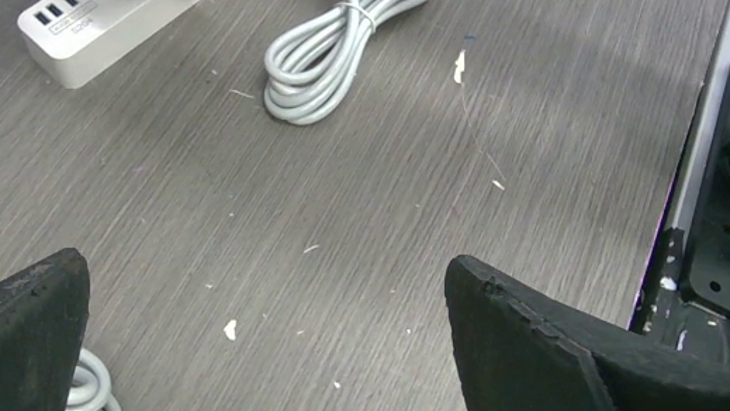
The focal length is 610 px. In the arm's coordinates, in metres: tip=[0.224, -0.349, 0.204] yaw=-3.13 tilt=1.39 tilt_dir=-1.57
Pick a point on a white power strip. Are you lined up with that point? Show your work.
White power strip: pixel (116, 4)
Going straight down, the gripper lands at: (260, 405)
Error right in the image: about -0.094 m
Error up in the image: about 0.234 m
Image right, in the arm's axes = (cos(yaw), sin(yaw)) = (cos(-3.13), sin(-3.13)) = (-1.000, -0.012)
Image up, in the arm's axes = (-sin(yaw), cos(yaw)) = (0.012, -1.000)
Move = error right * image right + error up * image up = -0.094 * (-1.000, -0.012) + 0.234 * (0.012, -1.000) = (0.097, -0.233) m
Target = tip + move = (0.224, -0.349) + (0.097, -0.233) = (0.321, -0.582) m
Distance to move = sqrt(0.097^2 + (-0.233)^2) = 0.252 m
Lined up (within 0.02 m)? 0.252 >= 0.02, so no
